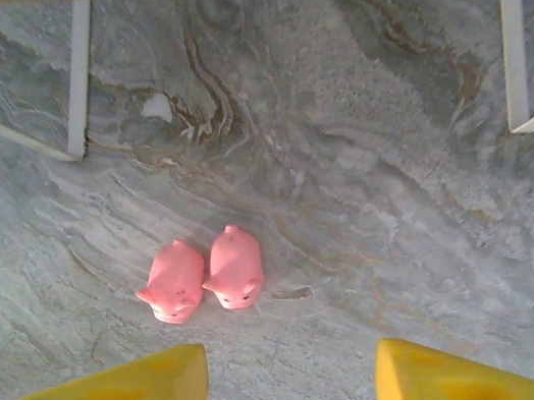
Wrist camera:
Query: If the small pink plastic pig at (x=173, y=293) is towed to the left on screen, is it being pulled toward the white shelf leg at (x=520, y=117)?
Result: no
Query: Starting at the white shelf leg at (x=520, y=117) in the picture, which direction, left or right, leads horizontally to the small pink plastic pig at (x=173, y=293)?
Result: left
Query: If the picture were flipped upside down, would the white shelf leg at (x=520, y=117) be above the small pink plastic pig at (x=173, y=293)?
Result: no
